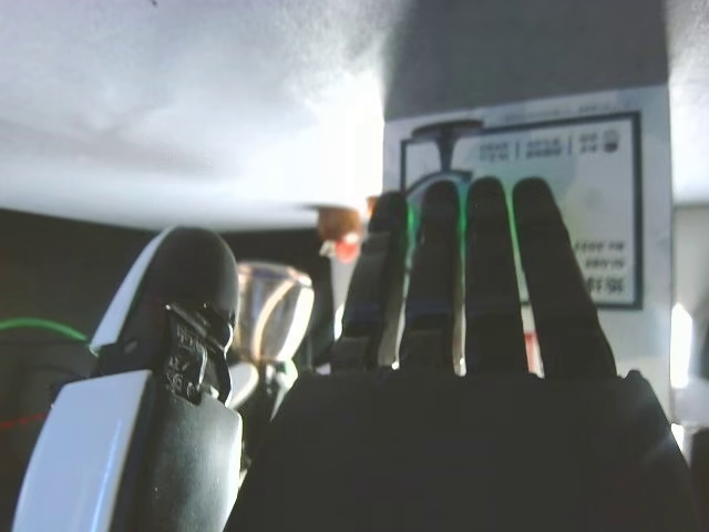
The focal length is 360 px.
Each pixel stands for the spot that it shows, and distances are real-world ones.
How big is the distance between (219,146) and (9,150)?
20.1 cm

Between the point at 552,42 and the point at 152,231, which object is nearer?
the point at 552,42

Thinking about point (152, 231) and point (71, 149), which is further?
point (152, 231)

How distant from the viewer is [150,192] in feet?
1.41

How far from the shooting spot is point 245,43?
153mm

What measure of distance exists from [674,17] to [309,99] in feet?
0.53

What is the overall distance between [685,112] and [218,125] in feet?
0.89

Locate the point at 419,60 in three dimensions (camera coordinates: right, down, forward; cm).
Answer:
(2.0, -9.6, 16.0)

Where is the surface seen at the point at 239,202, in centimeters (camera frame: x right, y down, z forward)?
(-17.4, -9.5, 46.3)

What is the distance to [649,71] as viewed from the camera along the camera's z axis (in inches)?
6.17

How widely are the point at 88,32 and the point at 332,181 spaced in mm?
217

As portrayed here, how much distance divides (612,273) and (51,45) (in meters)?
0.28

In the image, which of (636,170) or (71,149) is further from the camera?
(71,149)

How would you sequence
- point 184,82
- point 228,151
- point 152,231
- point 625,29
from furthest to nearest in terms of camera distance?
point 152,231, point 228,151, point 184,82, point 625,29

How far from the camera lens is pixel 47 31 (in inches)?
5.80

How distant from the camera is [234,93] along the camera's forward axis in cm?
19.5

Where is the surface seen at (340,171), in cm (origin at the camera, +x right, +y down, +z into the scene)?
(-3.0, -9.2, 31.5)

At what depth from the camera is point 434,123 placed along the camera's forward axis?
0.674 feet

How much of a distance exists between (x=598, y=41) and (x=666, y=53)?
3.2cm

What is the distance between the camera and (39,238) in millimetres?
627

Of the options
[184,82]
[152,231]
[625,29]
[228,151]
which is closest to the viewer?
[625,29]

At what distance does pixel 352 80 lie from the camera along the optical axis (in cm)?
17.7

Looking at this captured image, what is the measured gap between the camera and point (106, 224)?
704 mm
